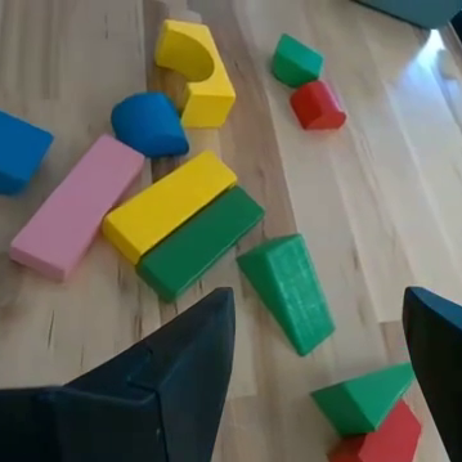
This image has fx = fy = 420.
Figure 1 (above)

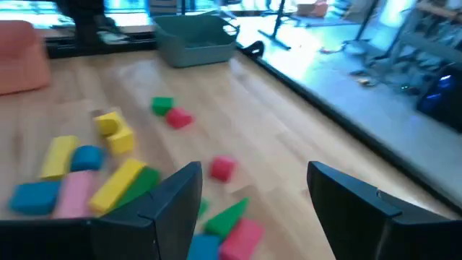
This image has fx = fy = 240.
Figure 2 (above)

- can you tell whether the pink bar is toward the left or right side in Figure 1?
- left
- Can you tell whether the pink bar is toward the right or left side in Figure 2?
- left
